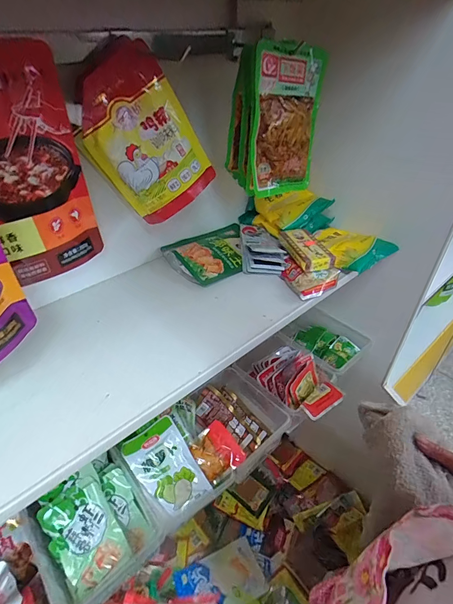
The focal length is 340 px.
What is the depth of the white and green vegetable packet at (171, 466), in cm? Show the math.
Opposite edges: (139, 433), (186, 508)
True span ≈ 15.2 cm
Apparent span = √((186 - 139)² + (508 - 433)²) = 89 px
Depth = focal length × true span / apparent span = 340 × 15.2 / 89 = 58.1 cm
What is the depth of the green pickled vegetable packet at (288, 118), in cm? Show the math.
Opposite edges: (289, 40), (279, 194)
True span ≈ 23.5 cm
Apparent span = √((289 - 279)² + (194 - 40)²) = 154 px
Depth = focal length × true span / apparent span = 340 × 23.5 / 154 = 51.9 cm
